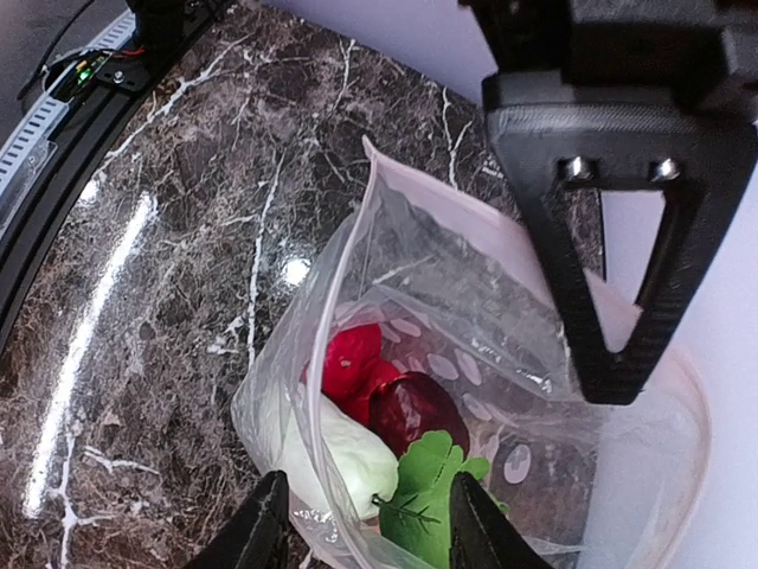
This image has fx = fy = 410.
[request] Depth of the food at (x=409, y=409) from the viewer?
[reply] ~26.3 cm
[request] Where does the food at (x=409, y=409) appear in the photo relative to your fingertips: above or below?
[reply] above
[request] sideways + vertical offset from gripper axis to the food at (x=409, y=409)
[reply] 2.7 cm right; 10.1 cm down
